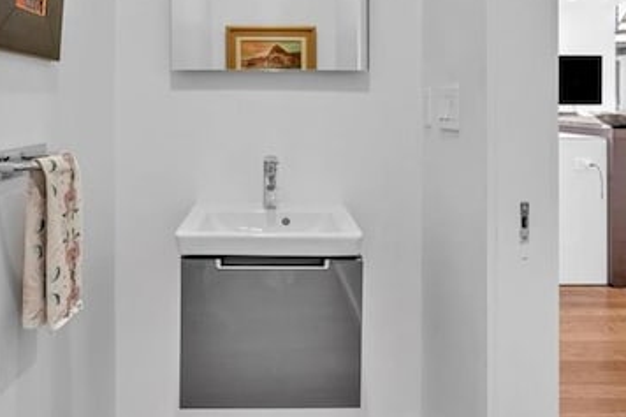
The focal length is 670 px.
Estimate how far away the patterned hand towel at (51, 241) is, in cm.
147.9
